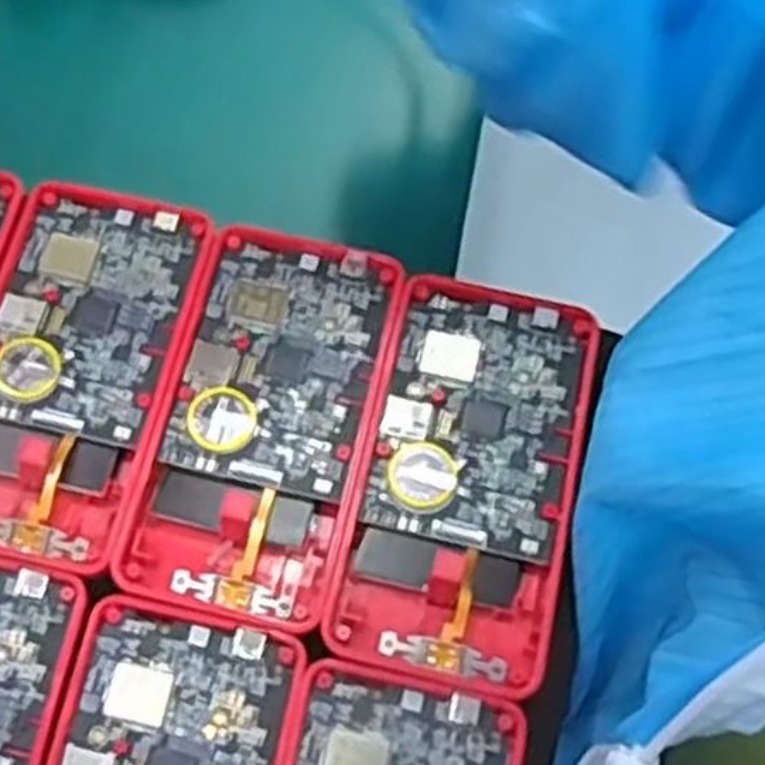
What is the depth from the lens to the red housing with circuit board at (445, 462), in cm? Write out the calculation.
Opposite edges: (518, 295), (429, 675)
Actual span across the view ≈ 11.5 cm
Span in pixels = √((518 − 429)² + (675 − 295)²) = 390 px
Focal length ≈ 1080 px
Distance = focal length × actual span / span in pixels = 1080 × 11.5 / 390 = 31.8 cm
